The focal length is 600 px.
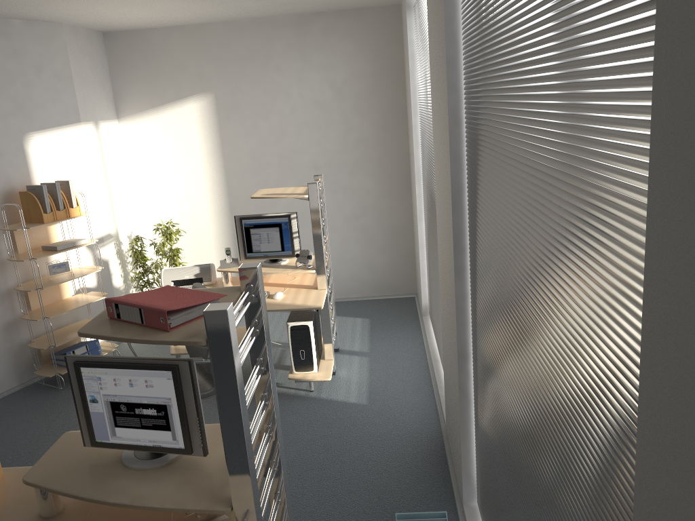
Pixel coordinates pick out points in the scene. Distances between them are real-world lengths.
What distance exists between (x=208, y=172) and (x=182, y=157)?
1.04ft

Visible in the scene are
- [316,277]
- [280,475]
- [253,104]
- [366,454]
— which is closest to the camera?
[280,475]

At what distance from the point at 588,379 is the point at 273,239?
12.6ft

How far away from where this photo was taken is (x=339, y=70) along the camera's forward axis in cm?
604

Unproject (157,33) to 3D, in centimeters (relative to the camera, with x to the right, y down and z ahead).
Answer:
(-190, -227, 603)

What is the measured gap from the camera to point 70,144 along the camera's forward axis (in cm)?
542

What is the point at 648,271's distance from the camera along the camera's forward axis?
28.2 inches

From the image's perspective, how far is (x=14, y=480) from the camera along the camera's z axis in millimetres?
2479

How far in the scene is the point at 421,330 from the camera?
18.4ft

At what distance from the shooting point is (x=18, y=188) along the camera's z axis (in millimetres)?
5018

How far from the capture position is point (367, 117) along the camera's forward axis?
615cm

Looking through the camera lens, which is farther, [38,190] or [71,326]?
[71,326]

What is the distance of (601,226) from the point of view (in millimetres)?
1052

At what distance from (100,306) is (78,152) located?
1459 millimetres

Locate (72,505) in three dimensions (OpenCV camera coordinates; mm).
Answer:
(-1046, 930, 2288)

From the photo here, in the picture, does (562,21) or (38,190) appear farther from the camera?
(38,190)

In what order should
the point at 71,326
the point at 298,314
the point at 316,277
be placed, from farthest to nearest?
the point at 71,326 → the point at 316,277 → the point at 298,314

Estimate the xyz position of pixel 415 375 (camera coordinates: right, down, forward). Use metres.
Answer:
(0.53, 0.91, 4.74)

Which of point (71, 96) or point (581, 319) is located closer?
point (581, 319)

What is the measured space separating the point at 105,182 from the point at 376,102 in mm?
2798

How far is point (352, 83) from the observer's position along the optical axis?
239 inches

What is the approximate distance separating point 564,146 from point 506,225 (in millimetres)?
645

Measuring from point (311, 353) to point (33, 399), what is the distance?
7.67 ft
